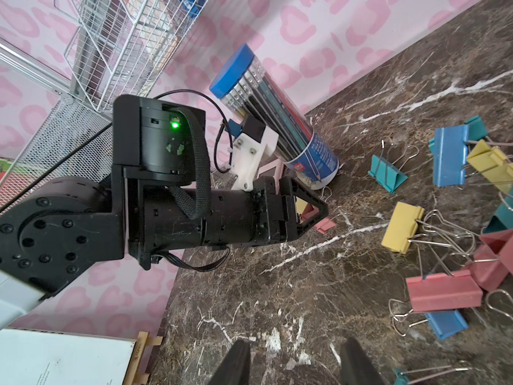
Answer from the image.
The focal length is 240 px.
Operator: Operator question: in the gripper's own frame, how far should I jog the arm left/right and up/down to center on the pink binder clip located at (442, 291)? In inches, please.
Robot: right: 4.9 in, then down: 2.1 in
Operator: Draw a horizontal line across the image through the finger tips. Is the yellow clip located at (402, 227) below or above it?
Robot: above
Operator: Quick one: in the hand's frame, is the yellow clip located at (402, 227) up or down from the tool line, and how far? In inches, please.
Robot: down: 1.6 in
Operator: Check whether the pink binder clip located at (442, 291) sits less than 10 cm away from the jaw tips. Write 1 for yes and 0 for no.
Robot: 0
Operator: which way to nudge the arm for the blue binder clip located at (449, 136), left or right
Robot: right
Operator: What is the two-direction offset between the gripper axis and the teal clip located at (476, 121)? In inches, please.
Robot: right: 7.4 in, then up: 2.3 in
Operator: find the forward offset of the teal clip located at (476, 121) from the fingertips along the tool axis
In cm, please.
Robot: ~19.9 cm
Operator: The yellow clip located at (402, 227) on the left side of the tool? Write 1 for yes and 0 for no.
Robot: 0
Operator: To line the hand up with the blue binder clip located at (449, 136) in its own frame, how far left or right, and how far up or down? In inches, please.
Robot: right: 5.7 in, then up: 2.0 in
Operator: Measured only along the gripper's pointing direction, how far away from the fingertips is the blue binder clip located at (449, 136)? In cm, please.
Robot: ~16.6 cm
